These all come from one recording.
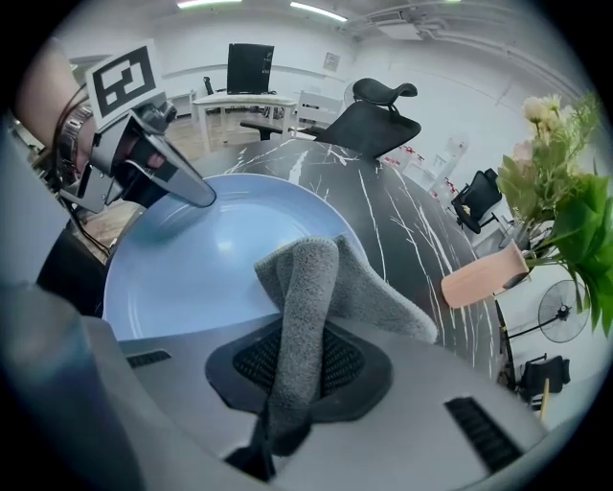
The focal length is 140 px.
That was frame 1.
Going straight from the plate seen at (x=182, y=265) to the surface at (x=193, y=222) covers 5.3 cm.
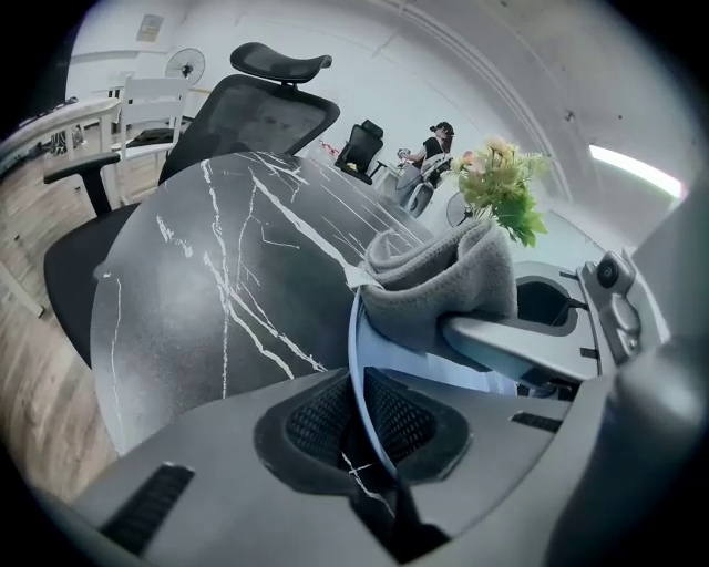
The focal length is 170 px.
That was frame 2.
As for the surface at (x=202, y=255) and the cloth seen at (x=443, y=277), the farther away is the surface at (x=202, y=255).
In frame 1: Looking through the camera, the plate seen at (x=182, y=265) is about 11.9 cm away.
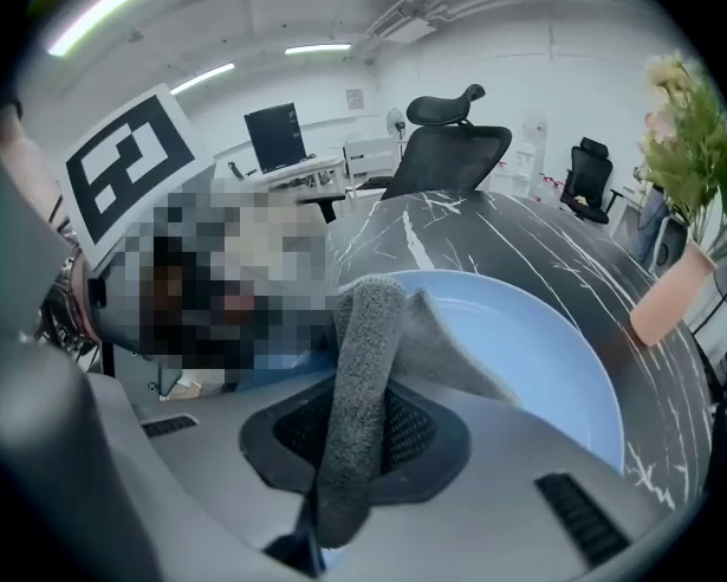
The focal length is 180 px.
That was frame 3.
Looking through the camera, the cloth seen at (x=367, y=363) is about 8.1 cm away.
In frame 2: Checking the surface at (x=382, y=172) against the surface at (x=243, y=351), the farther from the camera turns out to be the surface at (x=382, y=172).
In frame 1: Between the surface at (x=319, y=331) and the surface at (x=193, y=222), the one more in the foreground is the surface at (x=319, y=331).
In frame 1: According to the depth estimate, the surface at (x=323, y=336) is 8.1 cm from the camera.
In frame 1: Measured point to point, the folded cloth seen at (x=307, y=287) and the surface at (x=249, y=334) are 4.3 cm apart.
